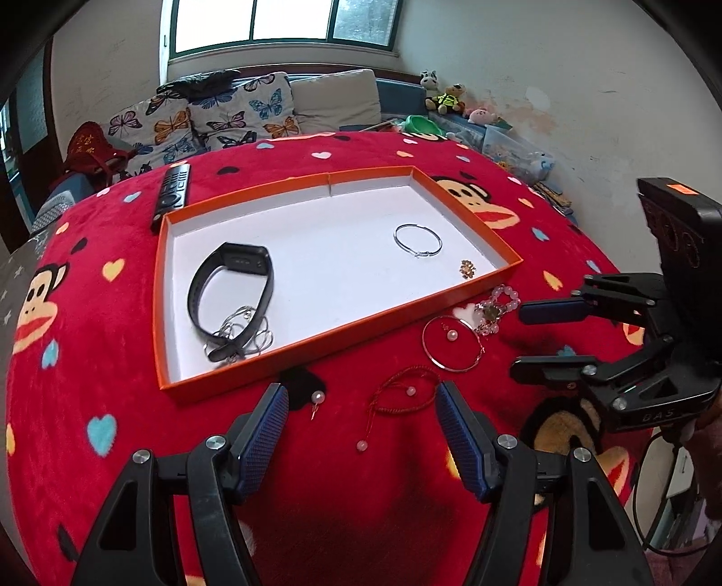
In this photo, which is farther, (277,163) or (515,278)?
(277,163)

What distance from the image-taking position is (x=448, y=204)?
286 mm

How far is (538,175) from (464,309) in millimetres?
1638

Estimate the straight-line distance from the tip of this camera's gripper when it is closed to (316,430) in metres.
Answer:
0.044

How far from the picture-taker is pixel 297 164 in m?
0.347

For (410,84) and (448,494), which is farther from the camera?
(410,84)

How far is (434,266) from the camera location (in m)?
0.244

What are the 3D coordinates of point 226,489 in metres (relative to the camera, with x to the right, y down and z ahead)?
(-0.038, 0.050, 0.060)

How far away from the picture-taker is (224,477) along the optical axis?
2.53 inches

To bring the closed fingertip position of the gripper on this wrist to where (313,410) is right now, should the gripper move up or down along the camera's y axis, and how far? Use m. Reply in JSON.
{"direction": "down", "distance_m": 0.022}

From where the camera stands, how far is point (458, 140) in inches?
53.13

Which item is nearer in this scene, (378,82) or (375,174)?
(375,174)

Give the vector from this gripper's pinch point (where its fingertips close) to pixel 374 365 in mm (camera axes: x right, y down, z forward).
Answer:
(9, -1, 48)

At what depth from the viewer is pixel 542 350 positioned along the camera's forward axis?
205 millimetres

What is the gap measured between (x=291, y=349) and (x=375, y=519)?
0.106 m

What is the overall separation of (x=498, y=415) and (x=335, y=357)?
0.393 ft

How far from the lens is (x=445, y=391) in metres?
0.108

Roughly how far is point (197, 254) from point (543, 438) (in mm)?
326

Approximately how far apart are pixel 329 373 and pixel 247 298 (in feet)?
0.285

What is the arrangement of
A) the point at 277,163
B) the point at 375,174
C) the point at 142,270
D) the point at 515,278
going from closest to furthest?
the point at 142,270, the point at 515,278, the point at 375,174, the point at 277,163

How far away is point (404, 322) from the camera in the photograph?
0.636 ft

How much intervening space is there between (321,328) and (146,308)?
0.494 ft

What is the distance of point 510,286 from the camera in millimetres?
247

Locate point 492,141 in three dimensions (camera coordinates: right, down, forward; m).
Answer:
(0.820, -1.079, 1.348)

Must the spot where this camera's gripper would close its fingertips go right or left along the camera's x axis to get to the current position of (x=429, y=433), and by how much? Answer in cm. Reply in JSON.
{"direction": "right", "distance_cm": 4.1}

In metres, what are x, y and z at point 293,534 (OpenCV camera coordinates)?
(-0.036, 0.116, 0.108)

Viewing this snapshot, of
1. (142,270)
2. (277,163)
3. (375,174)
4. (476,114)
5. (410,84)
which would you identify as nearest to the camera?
(142,270)
